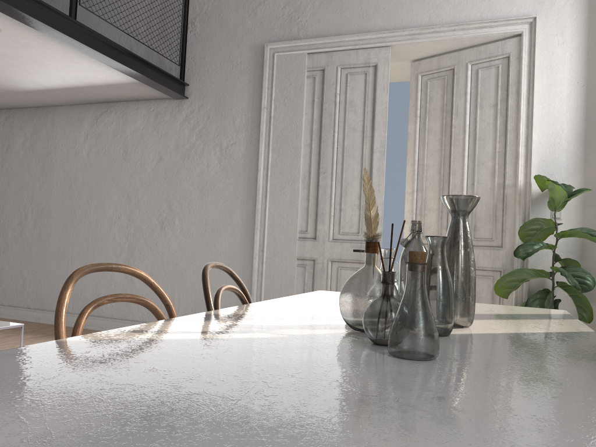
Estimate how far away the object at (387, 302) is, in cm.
116.7
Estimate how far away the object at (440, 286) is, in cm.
134.9
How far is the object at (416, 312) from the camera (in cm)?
104.5
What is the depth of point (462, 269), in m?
1.48
